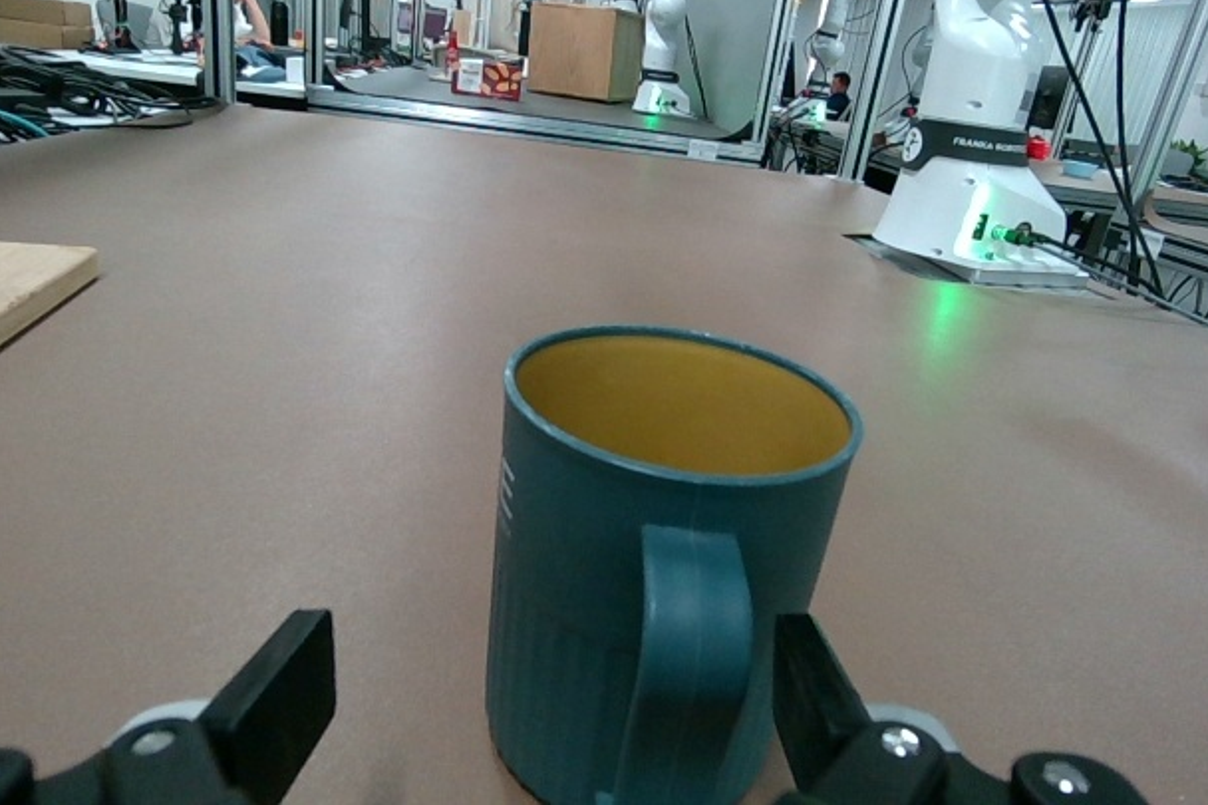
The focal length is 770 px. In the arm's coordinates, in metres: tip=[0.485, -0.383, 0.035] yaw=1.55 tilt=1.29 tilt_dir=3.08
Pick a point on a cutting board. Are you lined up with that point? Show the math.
Cutting board: pixel (16, 283)
Going straight down, the gripper lands at: (556, 627)
Gap right in the picture ≈ -0.287 m
Gap up in the picture ≈ 0.242 m
Picture right, in the arm's axes = (cos(yaw), sin(yaw)) = (cos(1.55), sin(1.55)) = (0.021, 1.000)
Picture up, in the arm's axes = (-sin(yaw), cos(yaw)) = (-1.000, 0.021)
Move = gap right · picture right + gap up · picture up = -0.287 · (0.021, 1.000) + 0.242 · (-1.000, 0.021) = (-0.248, -0.282) m
New position = tip + move = (0.485, -0.383) + (-0.248, -0.282) = (0.237, -0.665) m
Distance to move = √((-0.248)² + (-0.282)²) = 0.376 m
Lined up (within 0.02 m)? 0.376 ≥ 0.02, so no
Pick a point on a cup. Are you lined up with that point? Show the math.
Cup: pixel (612, 700)
Going straight down, the gripper lands at: (556, 627)
Gap right in the picture ≈ 0.012 m
Gap up in the picture ≈ -0.012 m
Picture right, in the arm's axes = (cos(yaw), sin(yaw)) = (cos(1.55), sin(1.55)) = (0.021, 1.000)
Picture up, in the arm's axes = (-sin(yaw), cos(yaw)) = (-1.000, 0.021)
Move = gap right · picture right + gap up · picture up = 0.012 · (0.021, 1.000) + (-0.012) · (-1.000, 0.021) = (0.012, 0.012) m
New position = tip + move = (0.485, -0.383) + (0.012, 0.012) = (0.497, -0.371) m
Distance to move = √(0.012² + 0.012²) = 0.017 m
Lined up (within 0.02 m)? 0.017 < 0.02, so yes
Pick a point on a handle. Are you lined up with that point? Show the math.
Handle: pixel (698, 601)
Going straight down, the gripper lands at: (556, 627)
Gap right in the picture ≈ 0.023 m
Gap up in the picture ≈ -0.027 m, ignoring height (the point only appears above the landing spot because of the viewpoint)
Picture right, in the arm's axes = (cos(yaw), sin(yaw)) = (cos(1.55), sin(1.55)) = (0.021, 1.000)
Picture up, in the arm's axes = (-sin(yaw), cos(yaw)) = (-1.000, 0.021)
Move = gap right · picture right + gap up · picture up = 0.023 · (0.021, 1.000) + (-0.027) · (-1.000, 0.021) = (0.027, 0.022) m
New position = tip + move = (0.485, -0.383) + (0.027, 0.022) = (0.512, -0.361) m
Distance to move = √(0.027² + 0.022²) = 0.035 m
Lined up (within 0.02 m)? 0.035 ≥ 0.02, so no
